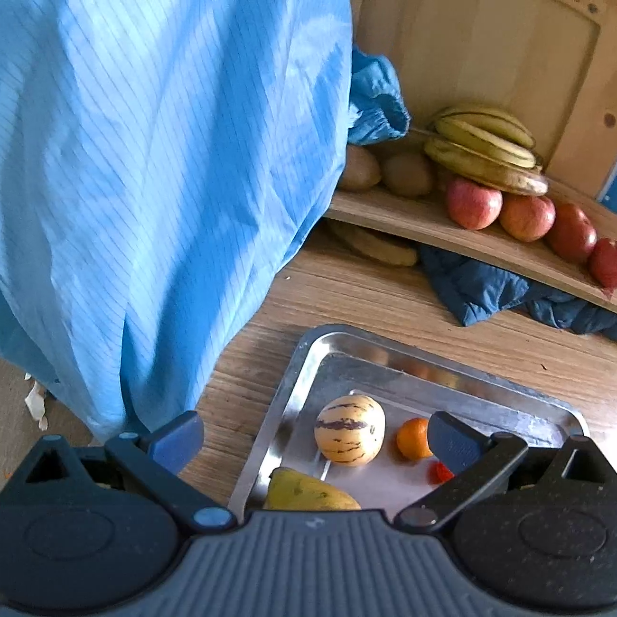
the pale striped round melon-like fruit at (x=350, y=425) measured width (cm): 4.7
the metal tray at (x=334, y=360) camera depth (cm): 29.5
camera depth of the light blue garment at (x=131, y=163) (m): 0.132
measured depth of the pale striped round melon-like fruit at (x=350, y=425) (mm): 214
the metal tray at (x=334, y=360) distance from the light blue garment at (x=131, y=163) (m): 0.217
